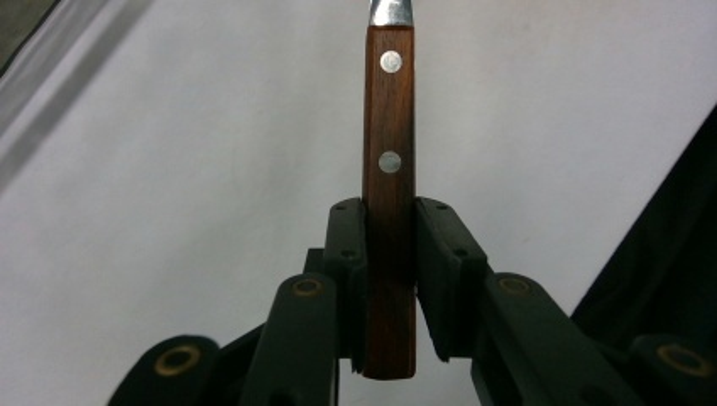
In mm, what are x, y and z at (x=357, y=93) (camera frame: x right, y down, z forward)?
(0, -44, 149)

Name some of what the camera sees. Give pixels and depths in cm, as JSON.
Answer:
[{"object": "fork", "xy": [389, 170], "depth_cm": 8.8}]

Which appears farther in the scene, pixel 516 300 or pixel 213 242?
pixel 213 242

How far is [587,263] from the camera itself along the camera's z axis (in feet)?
0.509

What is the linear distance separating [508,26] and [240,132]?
12.0 centimetres

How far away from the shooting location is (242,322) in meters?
0.143

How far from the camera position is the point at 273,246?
0.474ft

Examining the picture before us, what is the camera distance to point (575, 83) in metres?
0.156

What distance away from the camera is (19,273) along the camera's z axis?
13.6cm

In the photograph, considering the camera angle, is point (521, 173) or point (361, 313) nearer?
point (361, 313)

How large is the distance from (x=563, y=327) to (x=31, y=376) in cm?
17.9

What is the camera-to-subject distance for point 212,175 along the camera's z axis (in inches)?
5.64

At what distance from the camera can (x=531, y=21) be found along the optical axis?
15.5 cm

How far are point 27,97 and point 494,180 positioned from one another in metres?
0.185

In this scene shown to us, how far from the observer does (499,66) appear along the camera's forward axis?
15.4 cm

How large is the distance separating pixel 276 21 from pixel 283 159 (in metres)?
0.056

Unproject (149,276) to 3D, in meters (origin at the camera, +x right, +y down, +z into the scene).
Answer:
(-0.080, 0.028, 0.140)

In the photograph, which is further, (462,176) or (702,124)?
(702,124)
